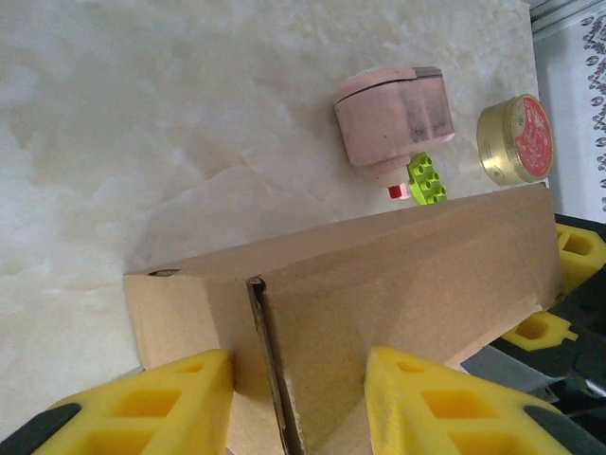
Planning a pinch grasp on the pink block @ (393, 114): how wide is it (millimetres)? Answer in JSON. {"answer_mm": 88}
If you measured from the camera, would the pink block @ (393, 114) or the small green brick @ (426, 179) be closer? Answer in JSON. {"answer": "pink block"}
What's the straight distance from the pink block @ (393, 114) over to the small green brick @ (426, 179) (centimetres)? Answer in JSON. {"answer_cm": 10.1}
